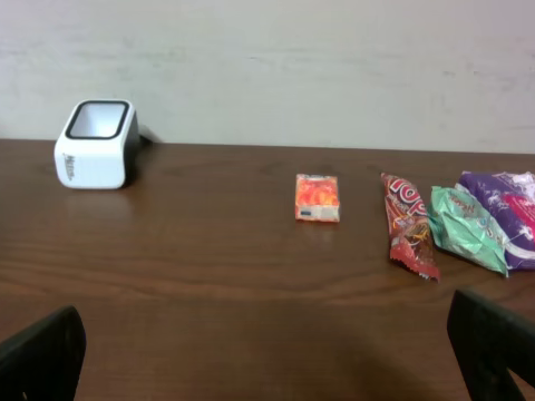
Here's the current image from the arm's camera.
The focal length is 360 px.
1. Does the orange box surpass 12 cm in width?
no
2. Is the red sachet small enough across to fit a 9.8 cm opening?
yes
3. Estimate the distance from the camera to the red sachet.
about 37.6 cm
